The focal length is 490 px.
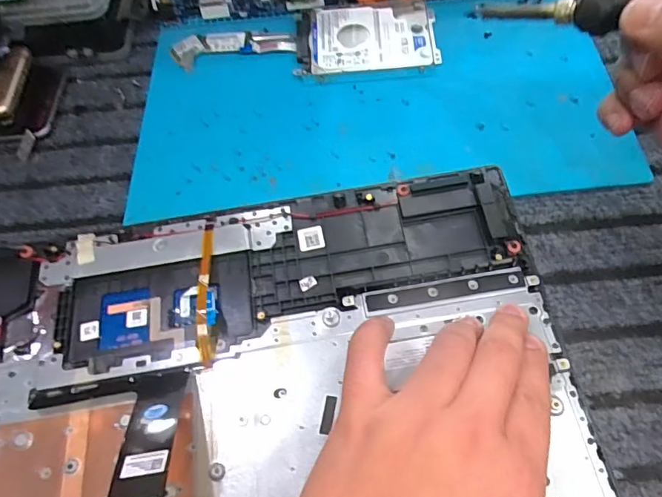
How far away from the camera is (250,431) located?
259 millimetres

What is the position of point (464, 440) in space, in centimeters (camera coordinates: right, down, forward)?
(5.1, 7.4, 18.5)

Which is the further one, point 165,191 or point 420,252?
point 165,191

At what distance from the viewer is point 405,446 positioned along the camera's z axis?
0.19 metres

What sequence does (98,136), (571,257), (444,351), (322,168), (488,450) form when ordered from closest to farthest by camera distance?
(488,450) < (444,351) < (571,257) < (322,168) < (98,136)

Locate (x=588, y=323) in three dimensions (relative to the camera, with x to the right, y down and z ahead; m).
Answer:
(0.146, 0.043, 0.269)

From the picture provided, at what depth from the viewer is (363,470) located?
18.4 cm

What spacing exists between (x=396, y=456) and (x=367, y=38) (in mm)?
318

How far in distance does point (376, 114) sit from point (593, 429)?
243 mm

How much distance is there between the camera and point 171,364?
283 millimetres

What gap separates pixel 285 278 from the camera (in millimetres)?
300

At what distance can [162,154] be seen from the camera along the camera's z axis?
1.184 feet

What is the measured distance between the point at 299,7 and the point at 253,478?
363mm

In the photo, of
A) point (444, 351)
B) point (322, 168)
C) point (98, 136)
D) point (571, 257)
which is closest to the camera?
point (444, 351)

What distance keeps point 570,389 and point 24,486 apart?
0.943 ft

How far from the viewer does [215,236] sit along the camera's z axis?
1.029ft

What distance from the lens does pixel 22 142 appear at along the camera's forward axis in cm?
38.7

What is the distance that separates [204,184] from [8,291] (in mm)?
135

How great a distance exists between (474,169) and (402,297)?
4.11 inches

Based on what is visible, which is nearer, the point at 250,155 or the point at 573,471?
the point at 573,471

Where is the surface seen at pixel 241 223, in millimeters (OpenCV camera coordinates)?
(-57, -16, 320)

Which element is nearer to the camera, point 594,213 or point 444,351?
point 444,351

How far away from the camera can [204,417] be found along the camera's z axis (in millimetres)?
264
